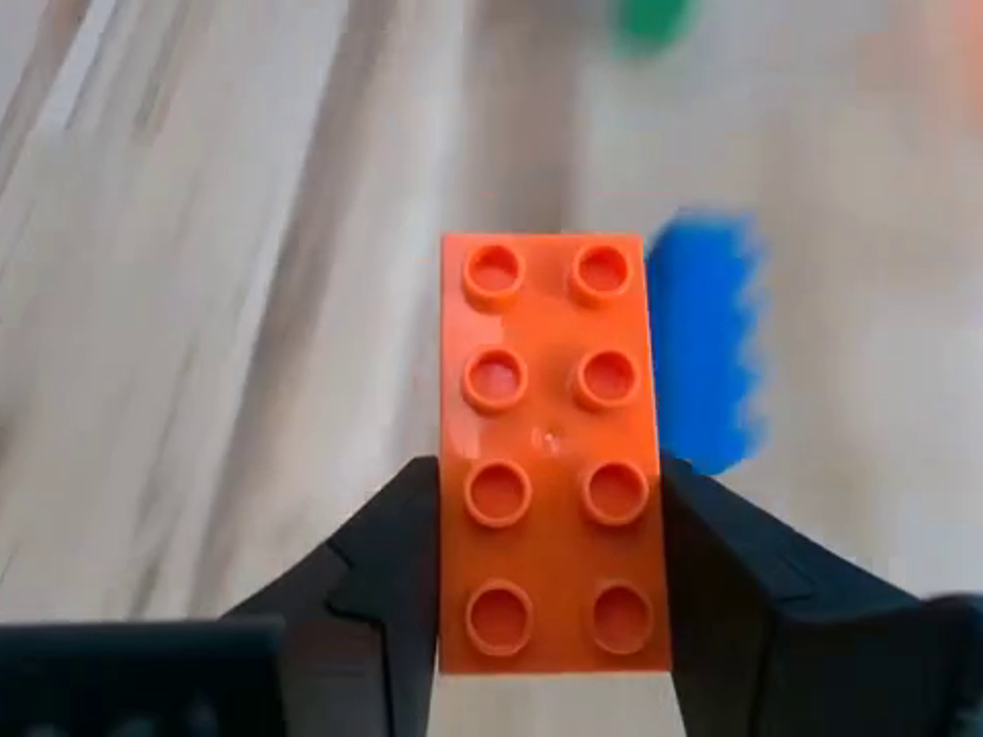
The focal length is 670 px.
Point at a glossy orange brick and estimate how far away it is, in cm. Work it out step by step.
Pixel: (549, 443)
Endpoints: (554, 236), (554, 674)
Apparent size = 674 - 236 = 438 px
True size ≈ 6.0 cm
Depth = focal length × true size / apparent size = 670 × 6.0 / 438 = 9.2 cm
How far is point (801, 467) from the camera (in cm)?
18.0
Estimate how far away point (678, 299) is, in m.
0.16
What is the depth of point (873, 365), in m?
0.19
